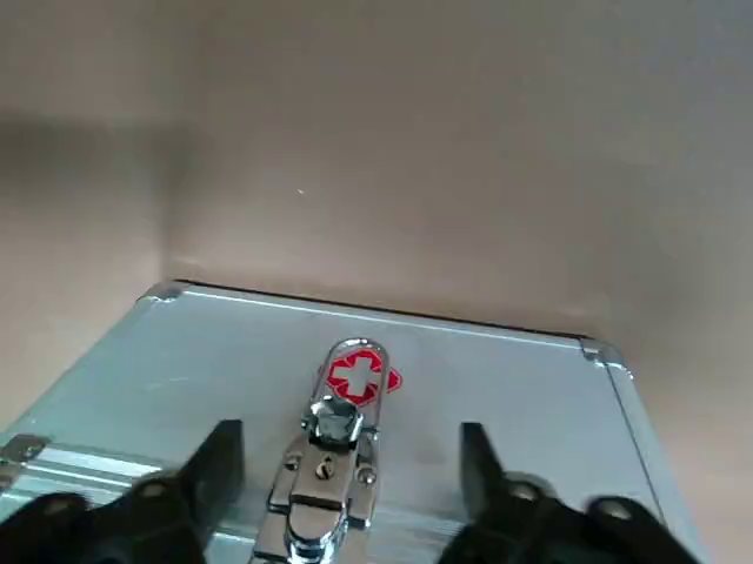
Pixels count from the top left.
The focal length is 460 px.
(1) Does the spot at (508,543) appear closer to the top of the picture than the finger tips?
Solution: No.
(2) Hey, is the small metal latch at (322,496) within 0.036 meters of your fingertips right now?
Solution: Yes.
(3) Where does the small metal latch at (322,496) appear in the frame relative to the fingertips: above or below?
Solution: Below.
